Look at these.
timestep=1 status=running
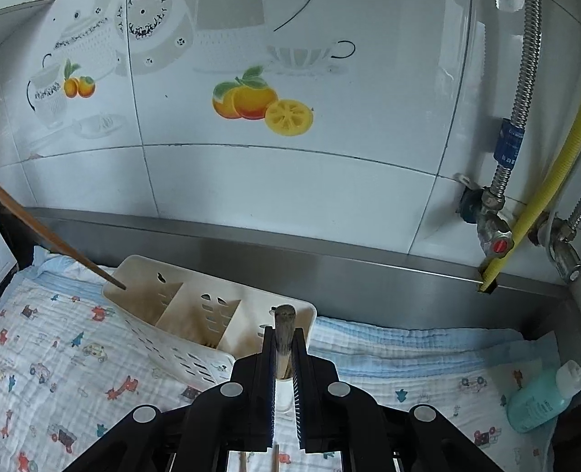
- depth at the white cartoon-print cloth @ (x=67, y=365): 0.270m.
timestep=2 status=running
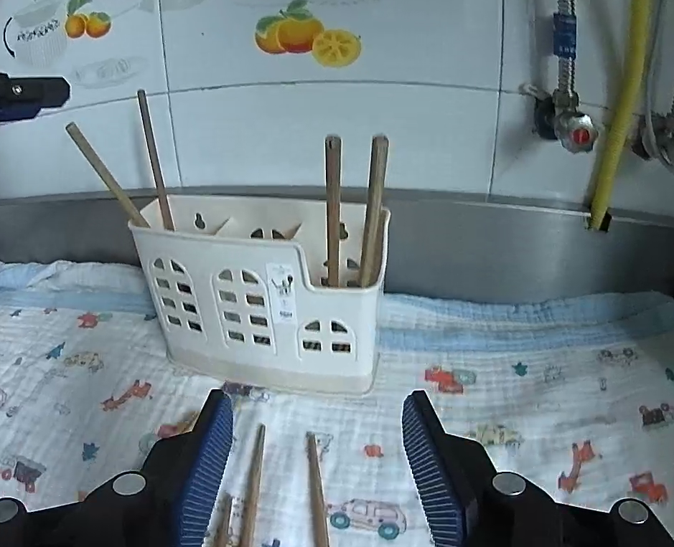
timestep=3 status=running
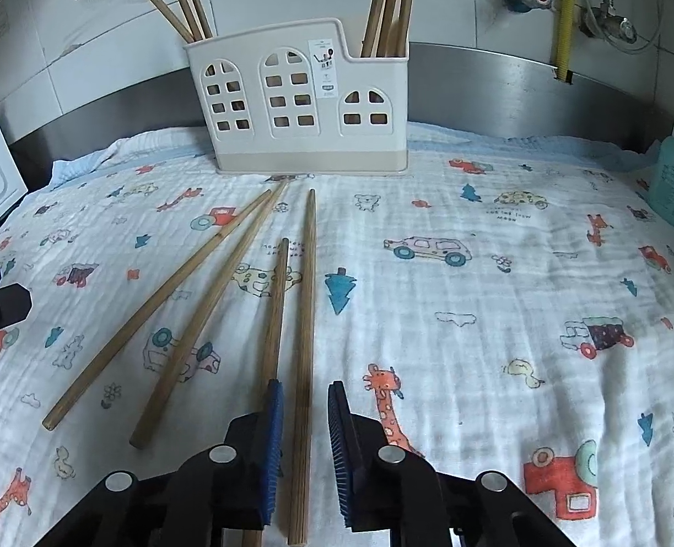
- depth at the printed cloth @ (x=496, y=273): 0.191m.
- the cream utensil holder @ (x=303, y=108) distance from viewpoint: 0.262m.
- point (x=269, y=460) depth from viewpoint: 0.073m.
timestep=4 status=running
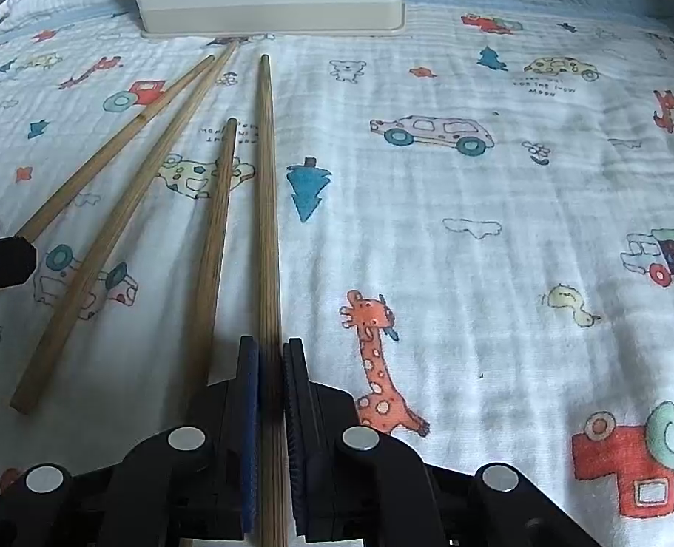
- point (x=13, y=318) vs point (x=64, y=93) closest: Point (x=13, y=318).
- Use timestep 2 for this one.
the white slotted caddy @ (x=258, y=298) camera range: 0.311m.
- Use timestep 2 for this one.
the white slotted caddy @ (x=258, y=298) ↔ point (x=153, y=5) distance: 0.320m.
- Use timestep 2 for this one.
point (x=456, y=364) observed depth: 0.382m.
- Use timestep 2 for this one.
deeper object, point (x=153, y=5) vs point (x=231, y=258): Point (x=153, y=5).
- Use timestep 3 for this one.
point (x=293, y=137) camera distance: 0.282m.
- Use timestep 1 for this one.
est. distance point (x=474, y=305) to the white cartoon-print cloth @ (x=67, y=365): 0.582m.
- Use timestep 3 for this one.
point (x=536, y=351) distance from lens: 0.147m.
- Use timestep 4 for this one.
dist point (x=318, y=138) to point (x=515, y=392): 0.130m.
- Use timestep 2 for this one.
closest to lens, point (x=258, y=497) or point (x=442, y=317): Point (x=258, y=497).
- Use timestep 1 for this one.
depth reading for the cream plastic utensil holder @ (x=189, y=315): 0.263m.
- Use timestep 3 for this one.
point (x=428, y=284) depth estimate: 0.187m.
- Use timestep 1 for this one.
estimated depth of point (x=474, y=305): 0.317m.
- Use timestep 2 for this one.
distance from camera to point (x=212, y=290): 0.318m.
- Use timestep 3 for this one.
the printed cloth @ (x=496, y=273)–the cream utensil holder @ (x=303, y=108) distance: 0.198m.
